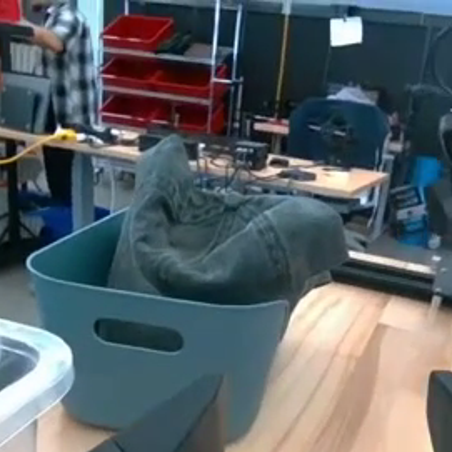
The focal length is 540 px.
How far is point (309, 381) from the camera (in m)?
0.50
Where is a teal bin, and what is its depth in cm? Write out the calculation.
Position in the image: (130, 376)
Endpoints: (31, 278), (260, 403)
Span in the image = sqrt((260 - 31)^2 + (403 - 278)^2) = 261 px
Real span: about 17.9 cm
Depth = focal length * real span / span in the image = 540 * 17.9 / 261 = 37.0 cm
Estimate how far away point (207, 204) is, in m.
0.45
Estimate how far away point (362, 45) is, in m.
3.37
